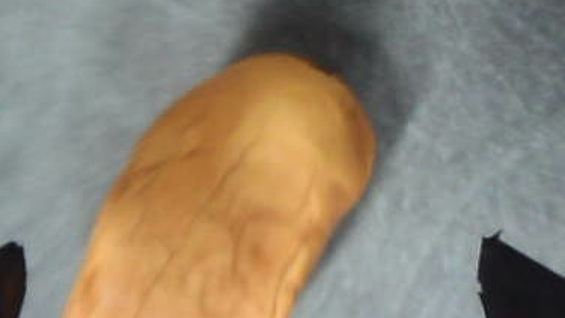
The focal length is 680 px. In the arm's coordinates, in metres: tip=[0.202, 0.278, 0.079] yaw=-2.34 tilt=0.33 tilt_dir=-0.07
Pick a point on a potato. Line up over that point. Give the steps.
Potato: at (228, 201)
Where the gripper would land: (270, 240)
Offset right in the picture ≈ -0.008 m
Offset up in the picture ≈ 0.007 m
Picture right, in the arm's axes = (cos(yaw), sin(yaw)) = (cos(-2.34), sin(-2.34)) = (-0.696, -0.718)
Picture up, in the arm's axes = (-sin(yaw), cos(yaw)) = (0.718, -0.696)
Move = offset right × picture right + offset up × picture up = -0.008 × (-0.696, -0.718) + 0.007 × (0.718, -0.696) = (0.011, 0.001) m
Target = tip + move = (0.202, 0.278) + (0.011, 0.001) = (0.213, 0.279) m
Distance to move = √(0.011² + 0.001²) = 0.011 m
Lined up already (within 0.02 m)? 0.011 < 0.02, so yes
